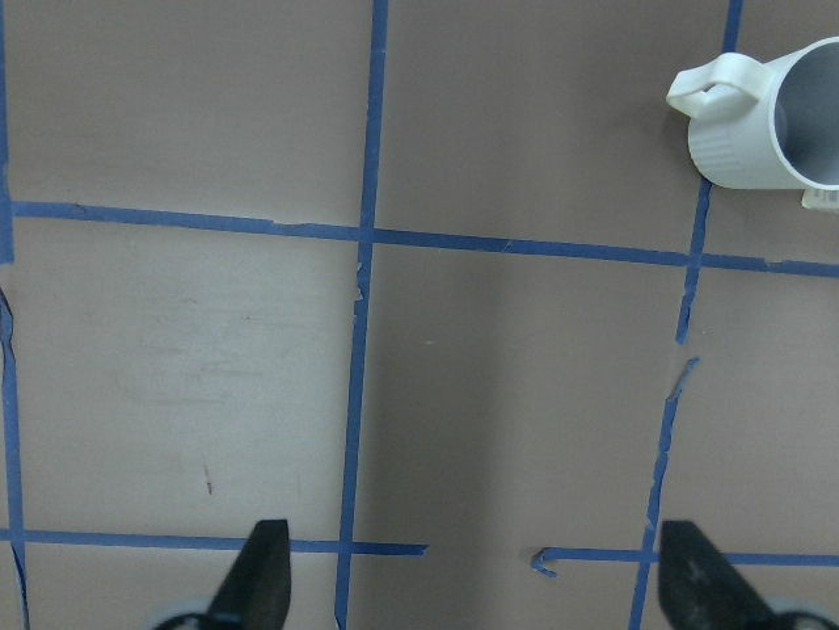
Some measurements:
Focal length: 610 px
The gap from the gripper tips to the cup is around 318 millimetres.
